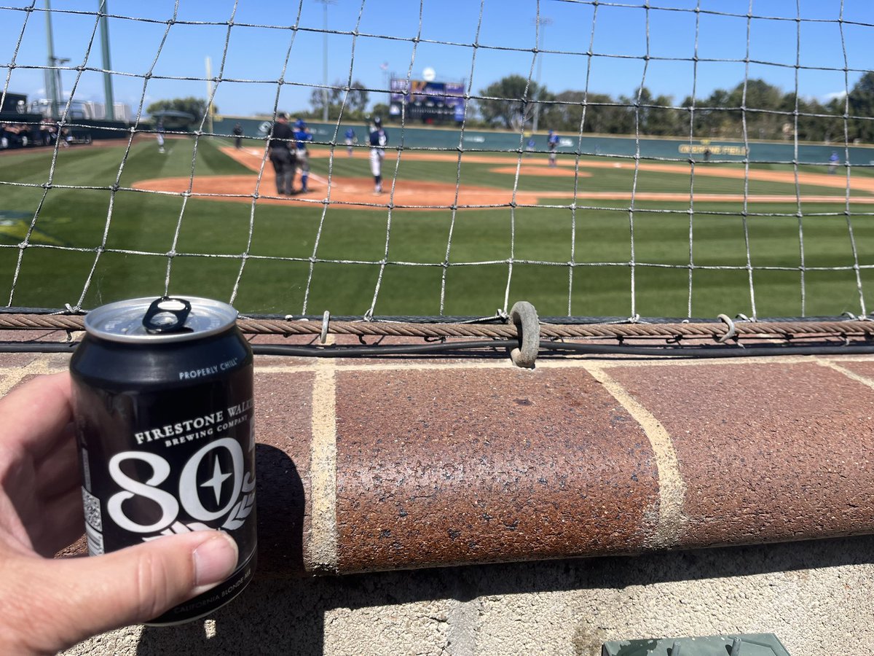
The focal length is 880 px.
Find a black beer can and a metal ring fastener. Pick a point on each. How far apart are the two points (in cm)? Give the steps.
Black beer can: pixel (167, 430), depth ≈ 31.6 cm
Metal ring fastener: pixel (525, 334), depth ≈ 47.2 cm
Gap across the image ≈ 14.9 cm
Depth gap = 47.2 − 31.6 = 15.6 cm
Total distance = √(gap across the image² + depth gap²) = √(14.9² + 15.6²) = 21.6 cm
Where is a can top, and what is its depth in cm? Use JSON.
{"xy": [160, 319], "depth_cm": 33.5}
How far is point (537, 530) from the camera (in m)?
0.384
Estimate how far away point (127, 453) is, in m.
0.316
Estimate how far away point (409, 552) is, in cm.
38.1
